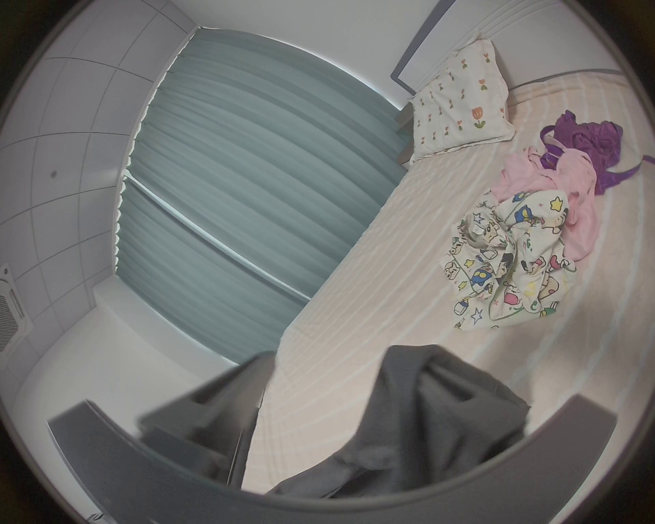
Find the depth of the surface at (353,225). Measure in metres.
Around 1.435 metres.
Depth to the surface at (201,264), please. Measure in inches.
Around 61.6 inches.
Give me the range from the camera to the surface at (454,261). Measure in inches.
Around 13.9 inches.
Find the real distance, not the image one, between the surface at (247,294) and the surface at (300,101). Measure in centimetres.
Around 178.6 centimetres.
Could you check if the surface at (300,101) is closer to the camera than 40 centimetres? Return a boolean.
False
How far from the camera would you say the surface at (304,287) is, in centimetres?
Around 166.1 centimetres.
